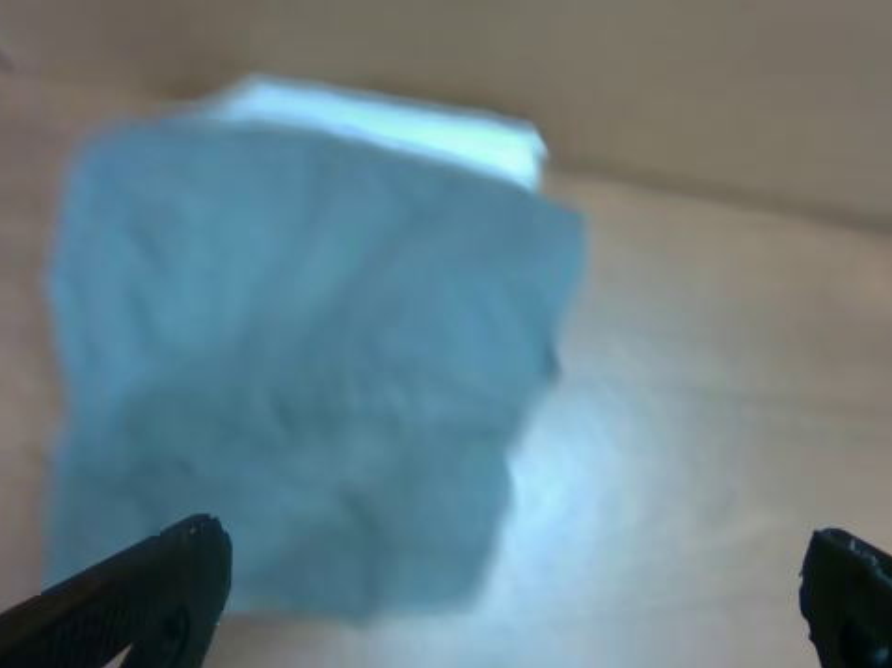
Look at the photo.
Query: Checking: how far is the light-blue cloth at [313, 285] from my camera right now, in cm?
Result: In camera coordinates, the light-blue cloth at [313, 285] has a depth of 31.6 centimetres.
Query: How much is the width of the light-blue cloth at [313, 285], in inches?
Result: The span of the light-blue cloth at [313, 285] from edge to edge is 9.5 inches.
